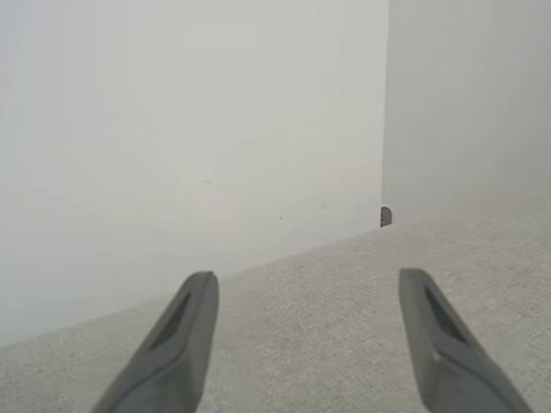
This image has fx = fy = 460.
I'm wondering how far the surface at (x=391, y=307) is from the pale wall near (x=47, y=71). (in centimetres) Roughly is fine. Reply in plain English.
distance from the pale wall near (x=47, y=71) to the surface at (x=391, y=307) is roughly 34 centimetres
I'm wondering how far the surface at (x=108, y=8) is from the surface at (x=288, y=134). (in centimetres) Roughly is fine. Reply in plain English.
distance from the surface at (x=288, y=134) to the surface at (x=108, y=8) is roughly 22 centimetres
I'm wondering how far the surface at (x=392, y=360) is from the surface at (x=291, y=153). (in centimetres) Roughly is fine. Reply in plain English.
distance from the surface at (x=291, y=153) to the surface at (x=392, y=360) is roughly 35 centimetres
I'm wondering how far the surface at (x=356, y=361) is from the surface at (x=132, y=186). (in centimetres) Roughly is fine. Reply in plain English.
distance from the surface at (x=132, y=186) to the surface at (x=356, y=361) is roughly 32 centimetres
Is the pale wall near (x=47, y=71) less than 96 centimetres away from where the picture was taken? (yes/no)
yes
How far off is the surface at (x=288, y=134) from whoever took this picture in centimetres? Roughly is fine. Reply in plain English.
The estimated depth of the surface at (x=288, y=134) from the camera is 53 centimetres.
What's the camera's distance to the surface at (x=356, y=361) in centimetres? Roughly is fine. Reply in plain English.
Seen from the camera, the surface at (x=356, y=361) lies at a depth of 23 centimetres.
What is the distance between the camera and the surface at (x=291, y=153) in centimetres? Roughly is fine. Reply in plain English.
The scene depth at the surface at (x=291, y=153) is 54 centimetres.
